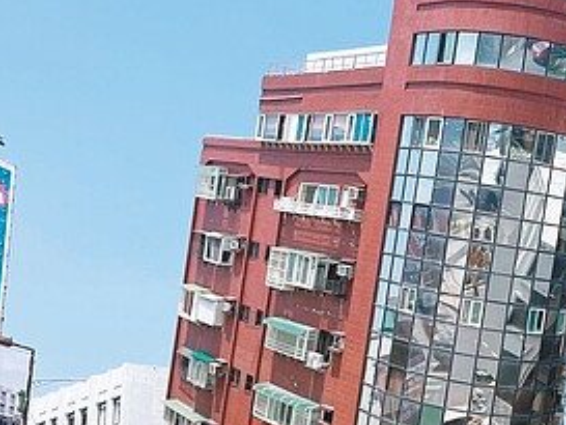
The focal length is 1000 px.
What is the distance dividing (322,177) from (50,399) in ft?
124

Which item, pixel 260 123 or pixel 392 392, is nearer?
pixel 392 392

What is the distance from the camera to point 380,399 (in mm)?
38250

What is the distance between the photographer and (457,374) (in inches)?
1466

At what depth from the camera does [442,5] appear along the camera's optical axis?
39009mm

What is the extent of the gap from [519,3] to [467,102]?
4.36m

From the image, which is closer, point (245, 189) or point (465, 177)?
point (465, 177)

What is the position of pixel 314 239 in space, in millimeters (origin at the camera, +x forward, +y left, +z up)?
(42910, -1350, -1155)

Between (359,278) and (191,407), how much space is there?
1537cm

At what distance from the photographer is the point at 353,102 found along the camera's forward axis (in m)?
42.3

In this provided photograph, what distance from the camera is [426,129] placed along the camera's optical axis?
3854 cm

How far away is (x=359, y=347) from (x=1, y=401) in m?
16.1

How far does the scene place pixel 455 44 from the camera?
38.6 meters

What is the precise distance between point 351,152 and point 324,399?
10313 millimetres

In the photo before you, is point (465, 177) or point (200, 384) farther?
point (200, 384)

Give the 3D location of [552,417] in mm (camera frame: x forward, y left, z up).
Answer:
(39565, -10980, -8400)

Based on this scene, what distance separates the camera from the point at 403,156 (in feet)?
128

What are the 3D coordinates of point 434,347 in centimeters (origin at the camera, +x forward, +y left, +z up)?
(3746, -574, -513)

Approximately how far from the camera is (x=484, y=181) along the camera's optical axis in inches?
1478

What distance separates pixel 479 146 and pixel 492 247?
3928 mm

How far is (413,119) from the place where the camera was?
38.9 metres
